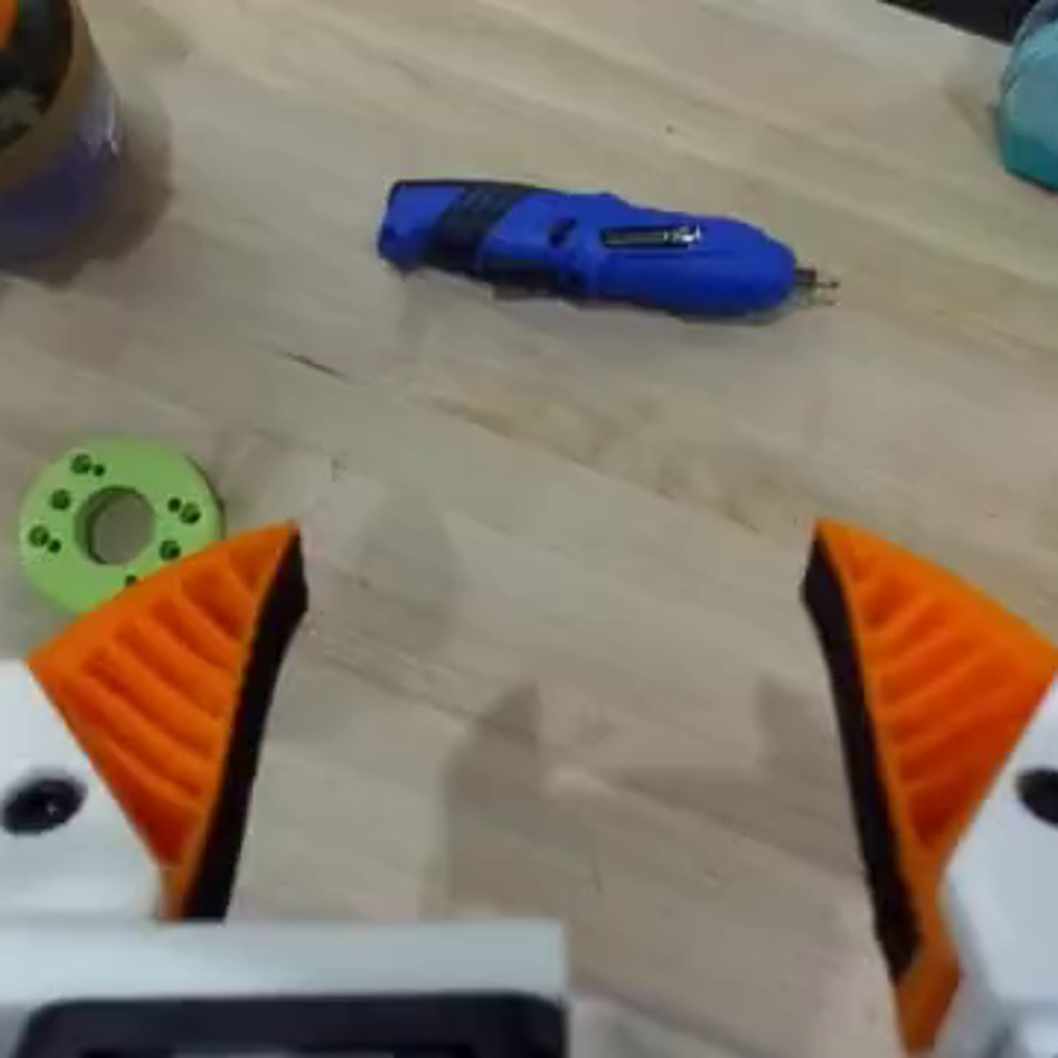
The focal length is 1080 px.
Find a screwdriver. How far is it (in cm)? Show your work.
Position in the image: (574, 245)
Endpoints: (385, 217), (818, 280)
Span in pixels = √((818 - 385)² + (280 - 217)²) = 438 px
Physical span ≈ 22.8 cm
Depth = focal length · physical span / span in pixels = 1080 · 22.8 / 438 = 56.2 cm
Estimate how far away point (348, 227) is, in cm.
56.8
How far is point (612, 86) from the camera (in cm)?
59.5
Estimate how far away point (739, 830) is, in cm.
50.3
